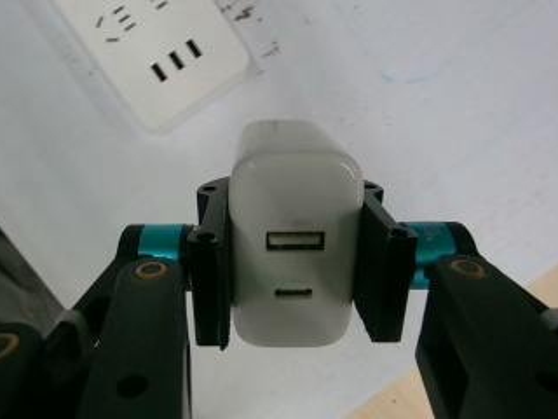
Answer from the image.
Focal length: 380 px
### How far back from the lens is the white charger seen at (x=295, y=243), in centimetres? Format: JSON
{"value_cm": 9.5}

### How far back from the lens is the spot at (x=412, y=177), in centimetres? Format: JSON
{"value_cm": 31.2}

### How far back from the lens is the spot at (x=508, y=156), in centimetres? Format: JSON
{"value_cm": 32.4}

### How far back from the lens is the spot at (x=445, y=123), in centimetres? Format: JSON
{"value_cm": 31.3}

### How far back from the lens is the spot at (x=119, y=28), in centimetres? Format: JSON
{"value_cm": 24.0}

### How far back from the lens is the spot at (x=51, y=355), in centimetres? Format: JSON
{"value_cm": 6.0}

